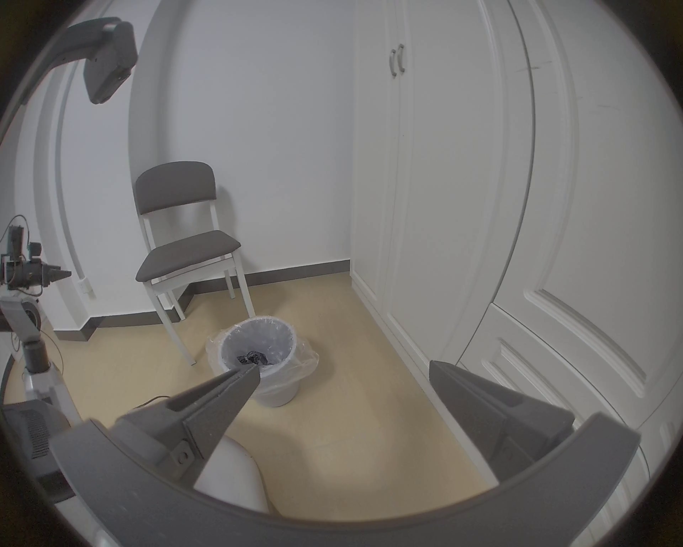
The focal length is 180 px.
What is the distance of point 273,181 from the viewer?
939 millimetres

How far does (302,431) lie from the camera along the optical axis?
1.482 feet

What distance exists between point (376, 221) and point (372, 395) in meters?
0.653

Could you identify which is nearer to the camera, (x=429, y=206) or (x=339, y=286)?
(x=429, y=206)

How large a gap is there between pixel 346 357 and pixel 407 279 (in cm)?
40.1

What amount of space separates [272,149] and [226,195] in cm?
36.6

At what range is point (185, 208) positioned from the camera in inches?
32.15

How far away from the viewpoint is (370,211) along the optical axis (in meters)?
0.749

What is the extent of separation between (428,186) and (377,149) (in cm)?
32.1

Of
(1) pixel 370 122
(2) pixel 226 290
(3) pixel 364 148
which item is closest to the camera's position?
(1) pixel 370 122

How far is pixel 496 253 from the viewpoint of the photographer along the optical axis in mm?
282

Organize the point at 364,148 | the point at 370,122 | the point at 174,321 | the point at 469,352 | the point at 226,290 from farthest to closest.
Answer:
the point at 226,290
the point at 174,321
the point at 364,148
the point at 370,122
the point at 469,352

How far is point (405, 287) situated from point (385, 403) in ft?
1.325

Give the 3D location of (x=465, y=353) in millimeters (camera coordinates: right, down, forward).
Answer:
(298, 187, 368)

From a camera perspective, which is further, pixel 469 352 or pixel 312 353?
pixel 312 353

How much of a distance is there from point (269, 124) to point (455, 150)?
3.159 feet

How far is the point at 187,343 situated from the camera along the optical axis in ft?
2.291

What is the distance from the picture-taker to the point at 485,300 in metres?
0.318

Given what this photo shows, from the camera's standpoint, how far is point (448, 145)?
0.328 m

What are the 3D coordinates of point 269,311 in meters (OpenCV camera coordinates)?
(-0.390, 0.199, 0.953)

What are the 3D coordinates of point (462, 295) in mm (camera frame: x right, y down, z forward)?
(280, 48, 377)

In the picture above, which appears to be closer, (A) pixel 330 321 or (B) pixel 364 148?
(B) pixel 364 148

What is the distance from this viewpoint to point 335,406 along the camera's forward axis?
0.531m
